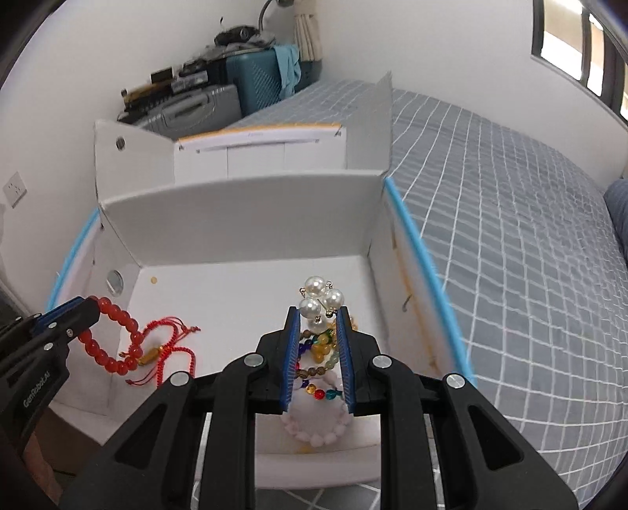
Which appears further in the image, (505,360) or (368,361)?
(505,360)

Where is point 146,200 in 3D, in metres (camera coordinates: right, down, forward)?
(-0.189, -0.060, 0.207)

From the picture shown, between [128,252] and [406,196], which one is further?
[406,196]

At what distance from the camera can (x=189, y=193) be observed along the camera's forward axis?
0.693 ft

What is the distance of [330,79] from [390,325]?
1178 mm

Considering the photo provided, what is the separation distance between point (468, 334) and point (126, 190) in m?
0.475

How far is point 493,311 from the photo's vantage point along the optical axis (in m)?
0.248

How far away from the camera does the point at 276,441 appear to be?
0.547 feet

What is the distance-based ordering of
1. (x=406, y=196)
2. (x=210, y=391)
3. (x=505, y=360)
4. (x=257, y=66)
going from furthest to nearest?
1. (x=257, y=66)
2. (x=406, y=196)
3. (x=505, y=360)
4. (x=210, y=391)

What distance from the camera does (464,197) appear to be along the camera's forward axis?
1.396 ft

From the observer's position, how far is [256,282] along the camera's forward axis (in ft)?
0.911

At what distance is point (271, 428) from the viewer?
175 mm

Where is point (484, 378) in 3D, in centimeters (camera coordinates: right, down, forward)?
(17.7, 13.3, 19.2)

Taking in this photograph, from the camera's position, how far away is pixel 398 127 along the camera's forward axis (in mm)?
669

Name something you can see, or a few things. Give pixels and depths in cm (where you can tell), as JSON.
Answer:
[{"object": "grey checked cover", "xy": [509, 235], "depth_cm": 35.2}, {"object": "pale pink bracelet", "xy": [318, 429]}, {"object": "red bracelet", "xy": [118, 341]}]

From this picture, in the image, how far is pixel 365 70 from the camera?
87.2 centimetres

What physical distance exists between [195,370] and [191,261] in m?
0.143

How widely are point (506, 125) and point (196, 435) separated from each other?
1.226 metres
